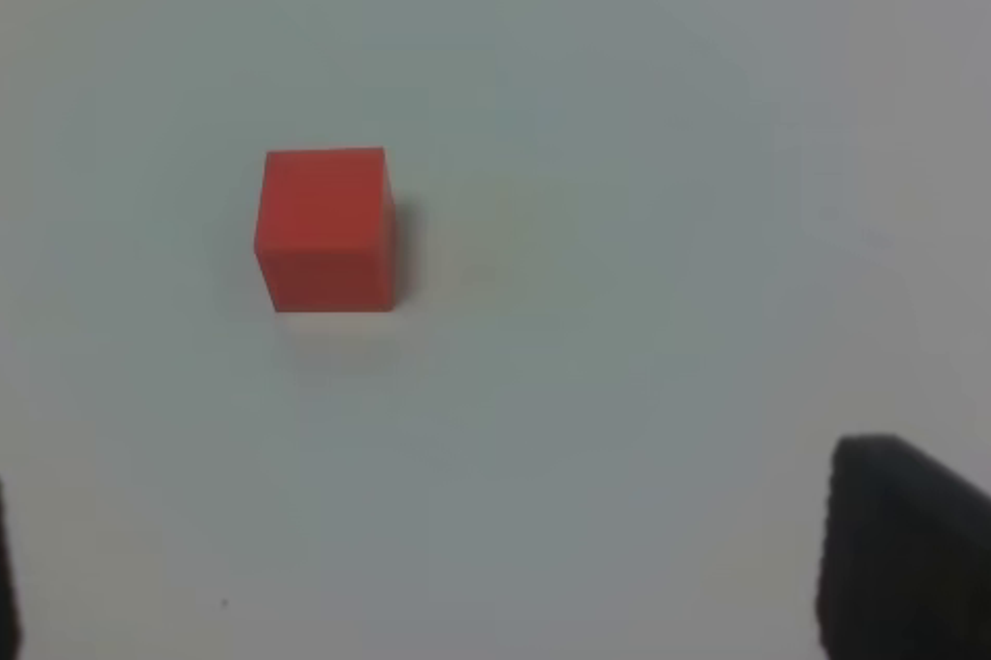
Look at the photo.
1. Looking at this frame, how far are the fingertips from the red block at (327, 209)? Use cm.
28.1 cm
